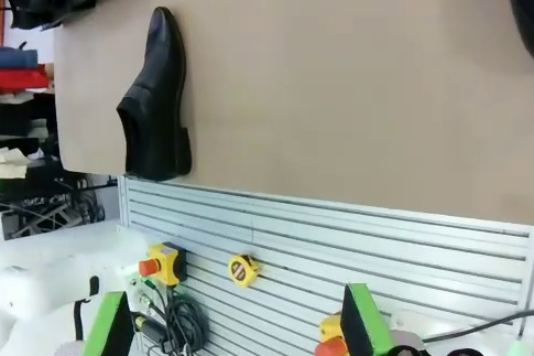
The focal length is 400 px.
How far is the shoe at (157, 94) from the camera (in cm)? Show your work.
Physical size ≈ 8.8 cm
Edges: (125, 96), (182, 93)
Size in the image = √((182 - 125)² + (96 - 93)²) = 57 px
Depth = focal length · physical size / size in the image = 400 · 8.8 / 57 = 61.8 cm
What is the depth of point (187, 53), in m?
0.594
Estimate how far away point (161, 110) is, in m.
0.577
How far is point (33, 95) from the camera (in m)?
1.769
